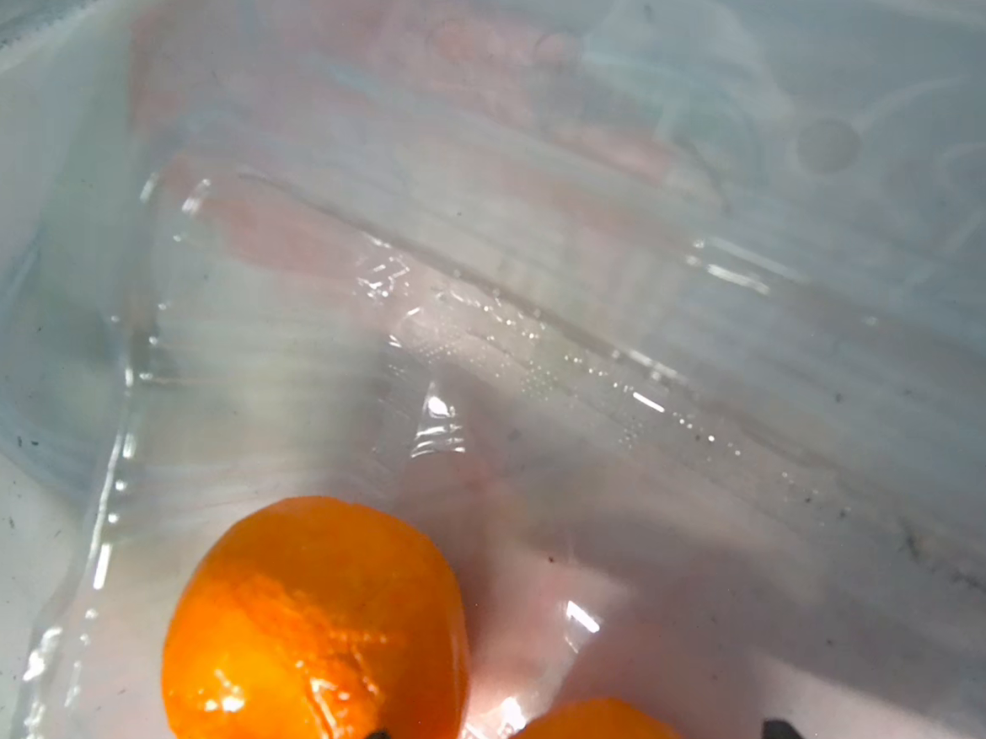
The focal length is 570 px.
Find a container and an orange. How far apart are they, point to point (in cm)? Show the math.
Container: pixel (652, 248), depth ≈ 11.6 cm
Orange: pixel (315, 637), depth ≈ 10.2 cm
Offset in the image plane ≈ 9.4 cm
Depth offset = 11.6 − 10.2 = 1.4 cm
Total distance = √(offset in the image plane² + depth offset²) = √(9.4² + 1.4²) = 9.5 cm
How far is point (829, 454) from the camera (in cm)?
10.6
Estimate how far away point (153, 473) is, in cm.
17.8
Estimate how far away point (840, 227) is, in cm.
10.3
